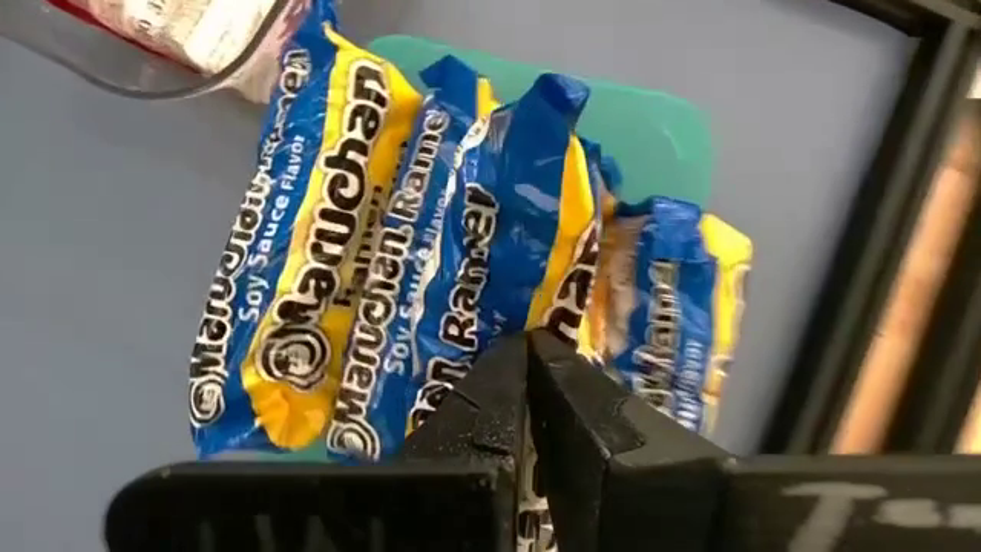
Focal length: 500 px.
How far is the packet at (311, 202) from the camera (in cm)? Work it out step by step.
Real size ≈ 10.9 cm
Endpoints: (242, 448), (356, 47)
Size in pixels = √((356 - 242)² + (448 - 47)²) = 417 px
Depth = focal length · real size / size in pixels = 500 · 10.9 / 417 = 13.1 cm
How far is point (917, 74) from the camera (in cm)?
23.6
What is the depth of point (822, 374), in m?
0.232
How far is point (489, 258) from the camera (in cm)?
11.4
